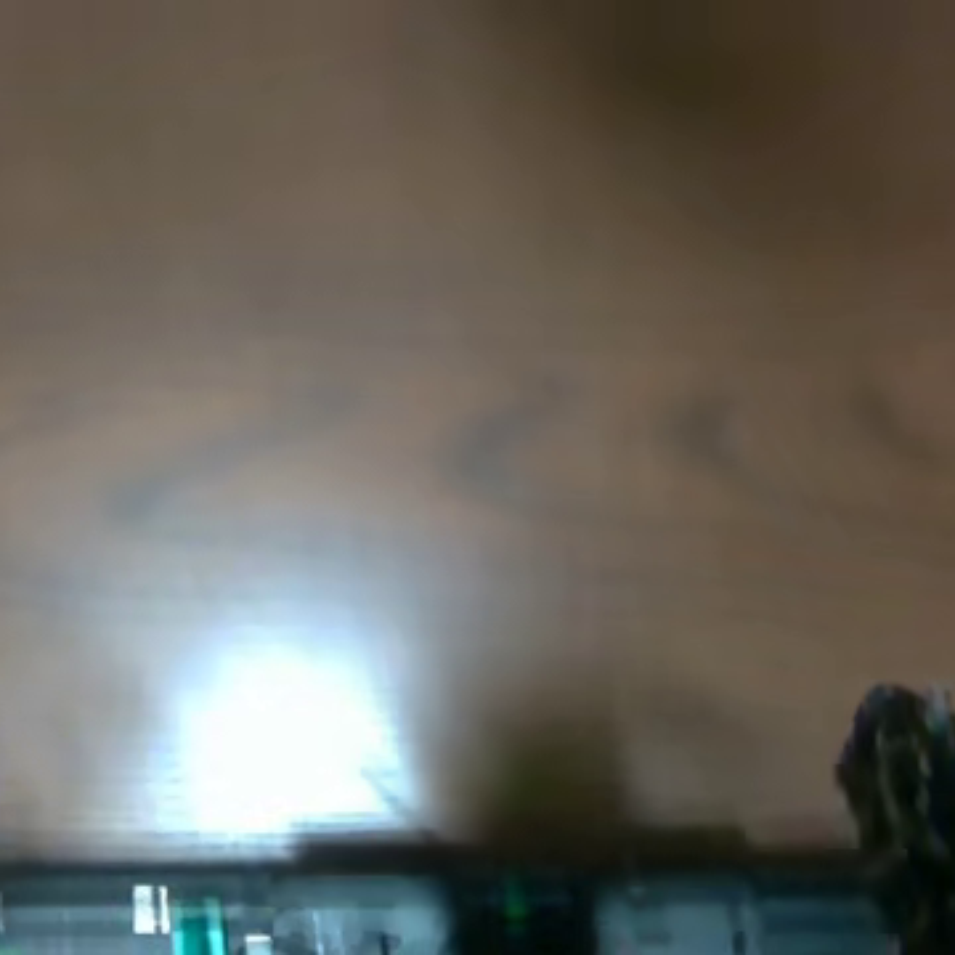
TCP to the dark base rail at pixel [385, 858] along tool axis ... 20.0 cm
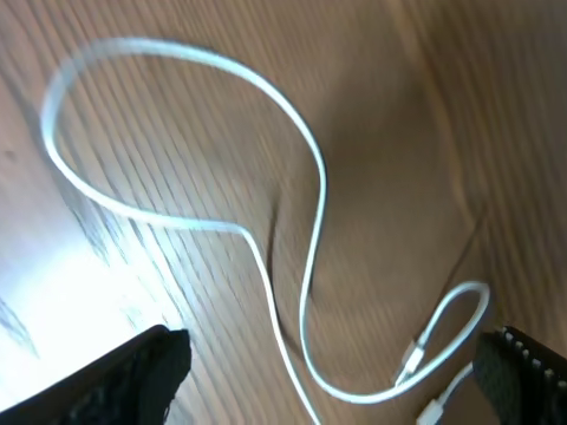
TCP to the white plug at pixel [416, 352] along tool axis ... 10.3 cm
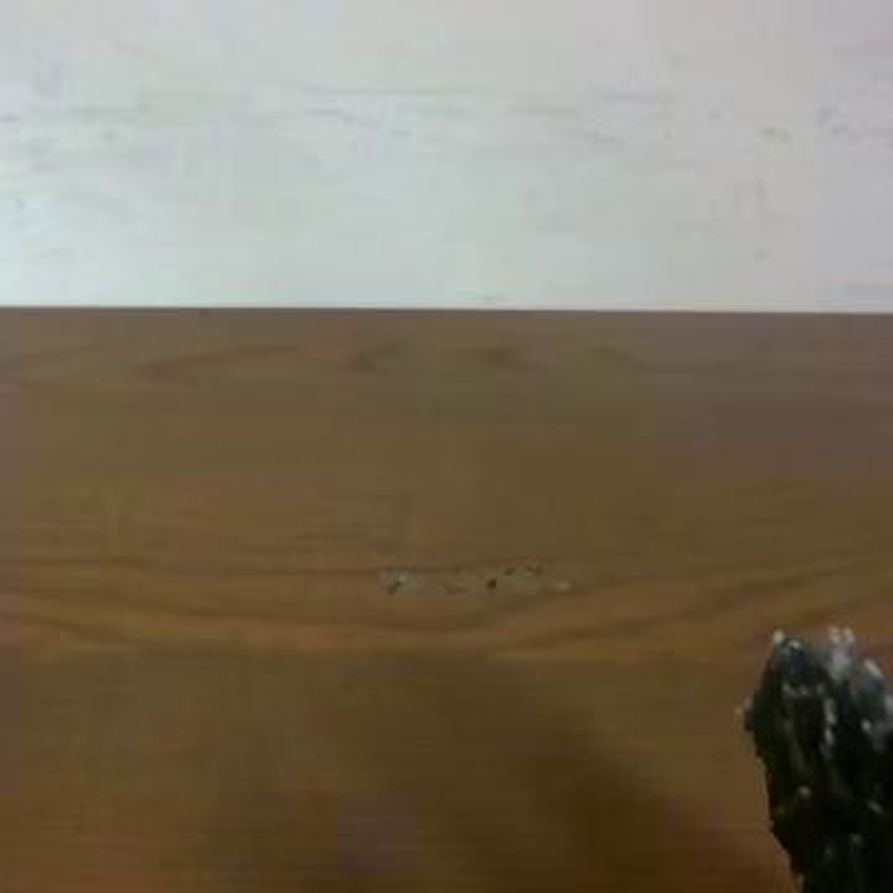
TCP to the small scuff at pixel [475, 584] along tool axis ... 23.5 cm
